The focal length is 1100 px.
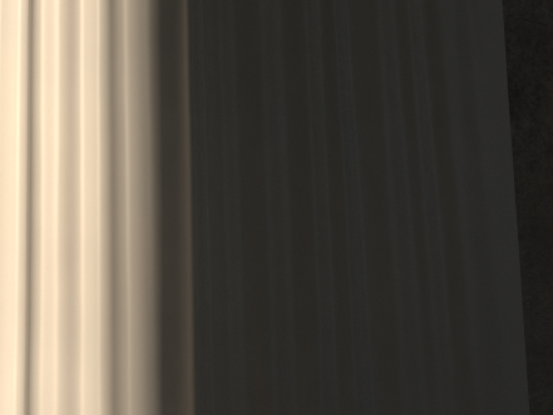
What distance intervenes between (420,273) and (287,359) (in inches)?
30.5

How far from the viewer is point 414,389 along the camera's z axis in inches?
204

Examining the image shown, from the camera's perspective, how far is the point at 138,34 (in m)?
5.64

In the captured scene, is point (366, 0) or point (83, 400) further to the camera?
point (366, 0)

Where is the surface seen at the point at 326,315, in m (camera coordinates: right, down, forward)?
(0.24, 0.51, 5.25)

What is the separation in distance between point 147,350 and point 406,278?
1.28 meters

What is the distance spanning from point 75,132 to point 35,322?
94 cm

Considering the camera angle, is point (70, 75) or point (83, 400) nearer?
point (83, 400)

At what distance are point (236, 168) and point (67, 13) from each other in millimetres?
1122

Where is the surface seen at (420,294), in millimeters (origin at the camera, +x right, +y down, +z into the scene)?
(701, 420, 5325)

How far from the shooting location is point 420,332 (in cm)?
528

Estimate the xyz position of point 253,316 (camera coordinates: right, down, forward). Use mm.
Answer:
(-107, 520, 5258)

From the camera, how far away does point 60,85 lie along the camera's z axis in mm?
5549

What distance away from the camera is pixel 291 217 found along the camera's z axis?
17.7 feet

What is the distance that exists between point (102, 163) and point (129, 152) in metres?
0.16

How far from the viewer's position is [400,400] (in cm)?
516

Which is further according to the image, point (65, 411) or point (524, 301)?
point (524, 301)

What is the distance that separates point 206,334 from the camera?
5.23m

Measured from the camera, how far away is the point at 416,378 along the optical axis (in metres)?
5.21

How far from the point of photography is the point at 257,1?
224 inches

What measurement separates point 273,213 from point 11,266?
49.1 inches
